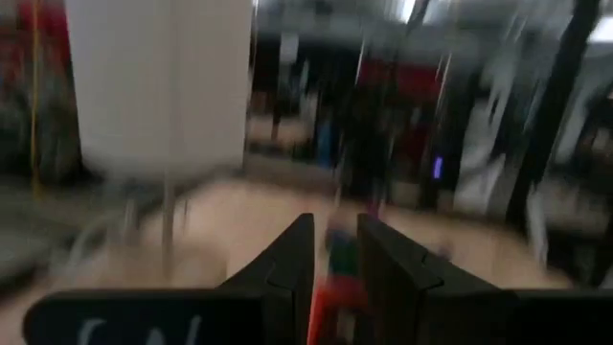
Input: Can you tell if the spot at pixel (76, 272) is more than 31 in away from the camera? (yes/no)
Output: No
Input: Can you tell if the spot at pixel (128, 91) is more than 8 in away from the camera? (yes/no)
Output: Yes
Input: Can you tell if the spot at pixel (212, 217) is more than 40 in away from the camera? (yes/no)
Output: No
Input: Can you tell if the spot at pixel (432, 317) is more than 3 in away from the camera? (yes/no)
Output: No
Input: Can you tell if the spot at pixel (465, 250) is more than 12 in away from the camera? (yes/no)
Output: Yes
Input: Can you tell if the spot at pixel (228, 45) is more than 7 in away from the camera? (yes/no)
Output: Yes
